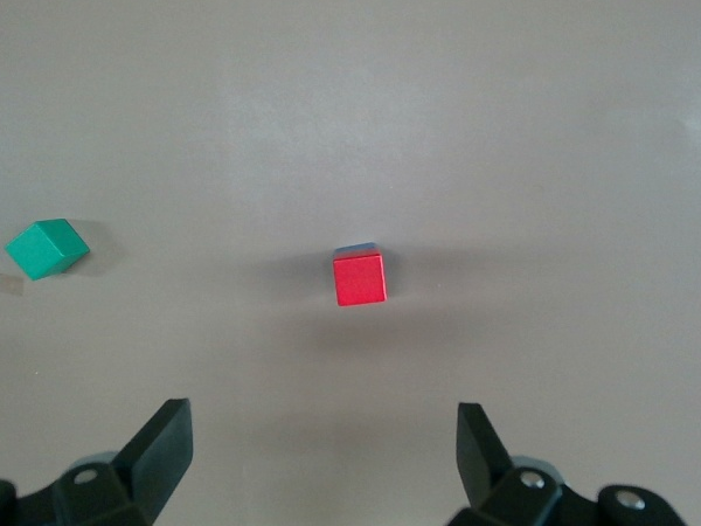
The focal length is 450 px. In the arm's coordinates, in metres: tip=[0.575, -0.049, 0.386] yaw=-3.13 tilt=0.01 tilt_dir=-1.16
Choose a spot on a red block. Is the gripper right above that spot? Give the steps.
Red block: pixel (359, 265)
Spot straight below the gripper: (345, 275)
Error right in the picture ≈ 0.013 m
Error up in the picture ≈ 0.010 m
Picture right, in the arm's axes = (cos(yaw), sin(yaw)) = (cos(-3.13), sin(-3.13)) = (-1.000, -0.012)
Picture up, in the arm's axes = (-sin(yaw), cos(yaw)) = (0.012, -1.000)
Move = error right × picture right + error up × picture up = 0.013 × (-1.000, -0.012) + 0.010 × (0.012, -1.000) = (-0.013, -0.010) m
New position = tip + move = (0.575, -0.049) + (-0.013, -0.010) = (0.562, -0.059) m
Length of the move = √((-0.013)² + (-0.010)²) = 0.016 m
Lined up (within 0.02 m)? 0.016 < 0.02, so yes
